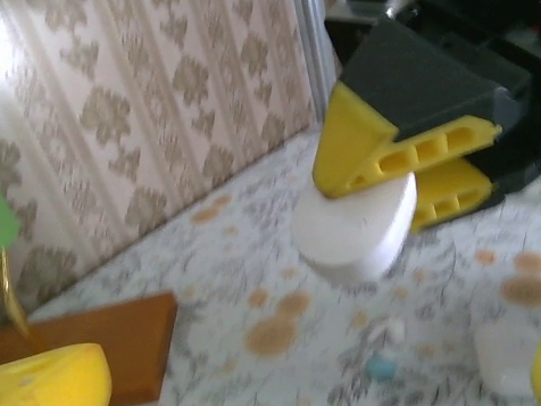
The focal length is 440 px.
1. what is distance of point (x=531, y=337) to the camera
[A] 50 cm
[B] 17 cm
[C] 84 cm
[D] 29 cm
D
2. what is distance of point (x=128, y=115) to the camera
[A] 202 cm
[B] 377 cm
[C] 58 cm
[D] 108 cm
C
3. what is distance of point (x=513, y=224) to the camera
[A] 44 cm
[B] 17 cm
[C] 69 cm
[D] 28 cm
A
